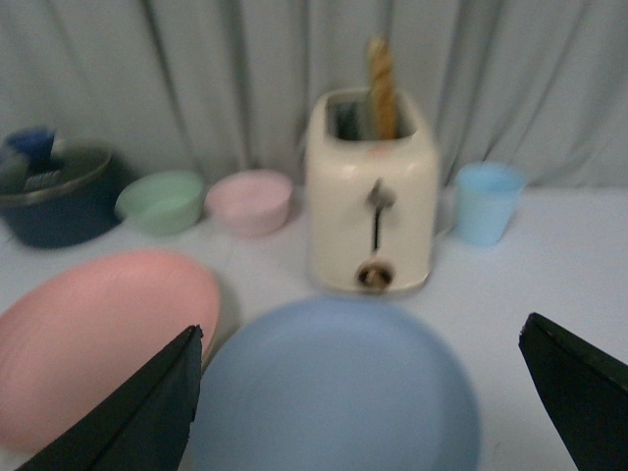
[request] Pick the one farther from the gripper's fingertips: the toaster @ (371, 188) or the pink plate @ (85, 329)?
[reply] the pink plate
[request] Tell me the name of whichever is closer to the gripper's fingertips, the light blue cup @ (485, 218) or the blue plate @ (330, 385).
[reply] the blue plate
